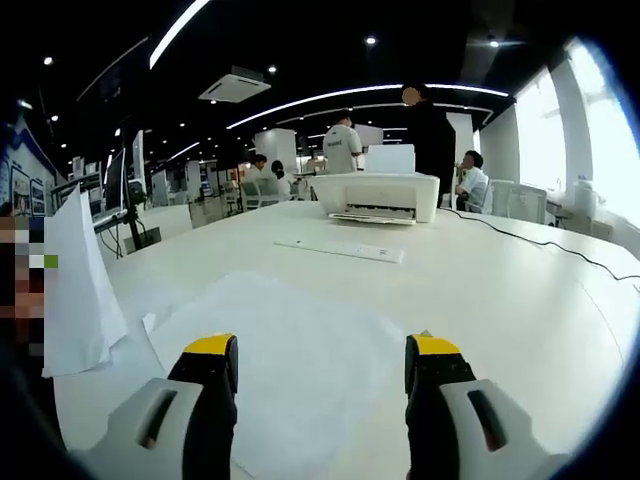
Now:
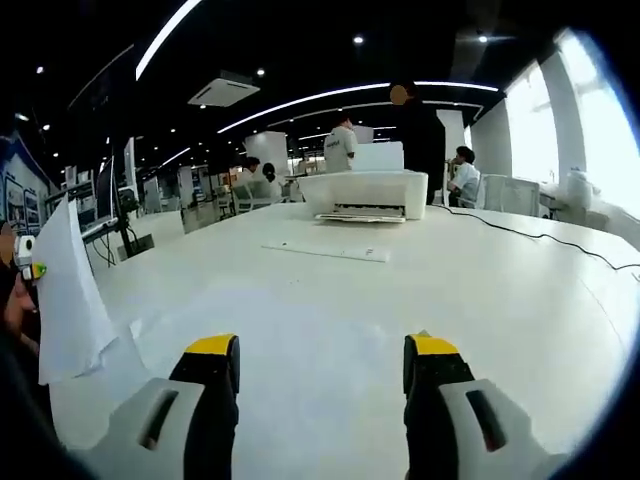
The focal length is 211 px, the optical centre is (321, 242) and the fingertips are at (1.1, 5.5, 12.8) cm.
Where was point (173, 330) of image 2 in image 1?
[183, 325]
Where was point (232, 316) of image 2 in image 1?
[241, 311]
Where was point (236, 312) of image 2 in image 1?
[246, 307]
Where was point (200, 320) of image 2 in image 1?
[211, 315]
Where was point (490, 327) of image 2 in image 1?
[494, 330]
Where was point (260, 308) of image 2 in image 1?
[274, 304]
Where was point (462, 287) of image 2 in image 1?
[470, 290]
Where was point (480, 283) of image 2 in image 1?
[487, 287]
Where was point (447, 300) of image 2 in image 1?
[455, 302]
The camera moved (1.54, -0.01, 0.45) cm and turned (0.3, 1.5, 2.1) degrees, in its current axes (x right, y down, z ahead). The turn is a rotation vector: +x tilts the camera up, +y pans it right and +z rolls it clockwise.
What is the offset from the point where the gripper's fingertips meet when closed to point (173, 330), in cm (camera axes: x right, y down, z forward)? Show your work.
Match in image 1: (183, 325)
Lens distortion: too large to triangulate
Depth ~ 20.3 cm
Right of the camera ~ -18.9 cm
Down from the camera ~ 11.2 cm
From the fingertips = (right, down, depth) - fingertips = (-18.9, 11.2, 20.3) - (1.1, 5.5, 12.8) = (-20.0, 5.7, 7.5) cm
Between the fingers? no
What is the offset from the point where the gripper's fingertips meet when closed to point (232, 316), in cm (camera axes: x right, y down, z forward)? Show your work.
Match in image 1: (241, 311)
Lens distortion: too large to triangulate
Depth ~ 23.9 cm
Right of the camera ~ -11.2 cm
Down from the camera ~ 9.3 cm
From the fingertips = (right, down, depth) - fingertips = (-11.2, 9.3, 23.9) - (1.1, 5.5, 12.8) = (-12.3, 3.8, 11.1) cm
Between the fingers? no
